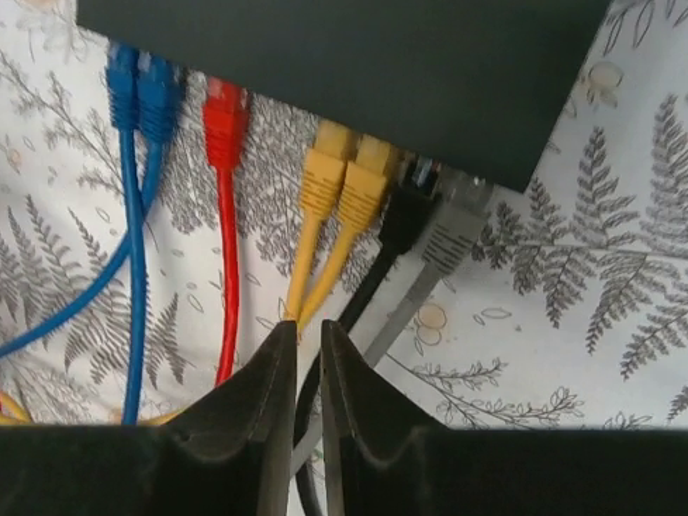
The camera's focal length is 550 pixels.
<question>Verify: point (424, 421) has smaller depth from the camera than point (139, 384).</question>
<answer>Yep</answer>
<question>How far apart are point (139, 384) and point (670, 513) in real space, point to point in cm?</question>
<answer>25.1 centimeters</answer>
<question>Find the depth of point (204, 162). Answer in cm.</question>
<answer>21.2 centimeters</answer>
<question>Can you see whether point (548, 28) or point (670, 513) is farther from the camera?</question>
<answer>Point (548, 28)</answer>
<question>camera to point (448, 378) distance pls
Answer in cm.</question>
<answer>20.1 centimeters</answer>
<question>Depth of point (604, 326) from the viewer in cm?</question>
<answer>17.2 centimeters</answer>
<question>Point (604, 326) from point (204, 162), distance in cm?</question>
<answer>15.1 centimeters</answer>
